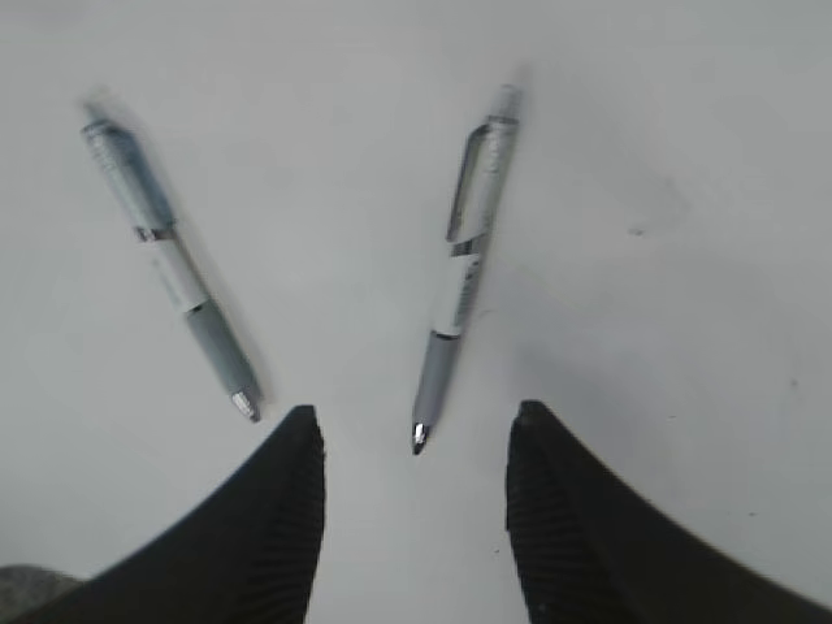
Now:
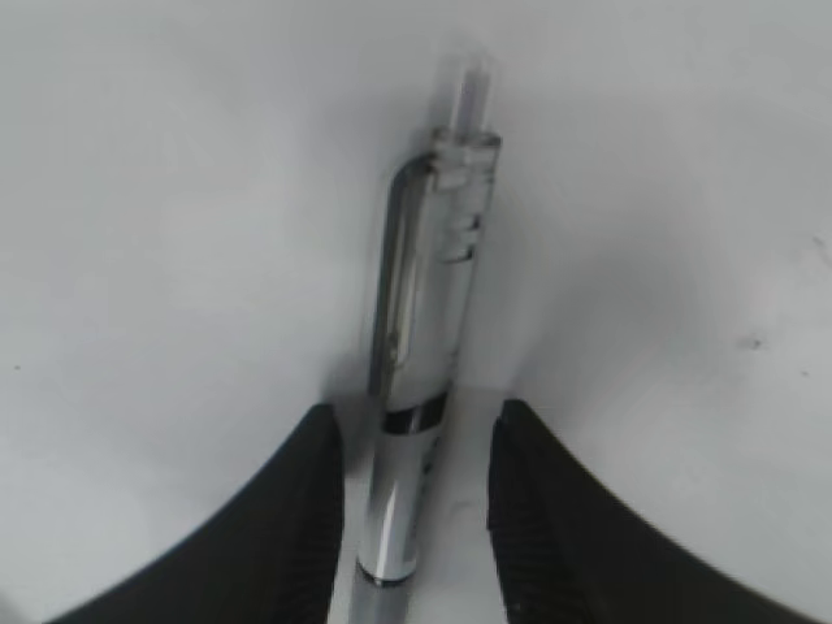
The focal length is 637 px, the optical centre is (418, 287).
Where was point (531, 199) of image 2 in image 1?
[529, 151]
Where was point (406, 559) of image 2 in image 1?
[456, 325]
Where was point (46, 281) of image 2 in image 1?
[314, 173]
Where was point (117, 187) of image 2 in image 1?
[351, 133]
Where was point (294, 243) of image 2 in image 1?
[421, 164]
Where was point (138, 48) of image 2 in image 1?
[370, 76]
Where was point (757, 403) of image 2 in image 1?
[641, 266]
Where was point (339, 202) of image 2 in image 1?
[443, 146]
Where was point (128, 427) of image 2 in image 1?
[335, 248]
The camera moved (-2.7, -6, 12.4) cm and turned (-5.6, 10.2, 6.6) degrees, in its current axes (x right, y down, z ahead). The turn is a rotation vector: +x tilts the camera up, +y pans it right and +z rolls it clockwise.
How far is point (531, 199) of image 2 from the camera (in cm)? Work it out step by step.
In image 1: (529, 151)
Lens distortion: small
With the camera's turn undone = (529, 151) rotated by (5.6, -10.2, -6.6) degrees = (396, 81)
Shift in x = 396 - 531 = -135 px
Pixels from centre = 396 - 418 = -22 px
Depth = (focal length * move right - pixels from centre * move ahead) / shift = (637 * (-2.7) - (-22) * 12.4) / (-135) = (-1719.9 - (-272.8)) / (-135) = -1447.1 / (-135) = 10.7 cm
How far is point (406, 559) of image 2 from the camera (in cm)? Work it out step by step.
In image 1: (456, 325)
Lens distortion: small
With the camera's turn undone = (456, 325) rotated by (5.6, -10.2, -6.6) degrees = (343, 265)
Shift in y = 265 - 559 = -294 px
Pixels from centre = 265 - 287 = -22 px
Depth = (focal length * move down - pixels from centre * move ahead) / shift = (637 * (-6) - (-22) * 12.4) / (-294) = (-3822 - (-272.8)) / (-294) = -3549.2 / (-294) = 12.1 cm
